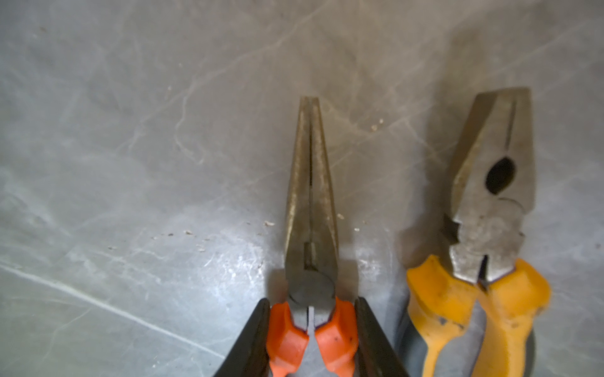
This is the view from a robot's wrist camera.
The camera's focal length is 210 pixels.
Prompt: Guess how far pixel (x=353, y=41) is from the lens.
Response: 6.5 cm

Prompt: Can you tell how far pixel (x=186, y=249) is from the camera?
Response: 8.9 cm

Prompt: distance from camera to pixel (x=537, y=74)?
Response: 6.8 cm

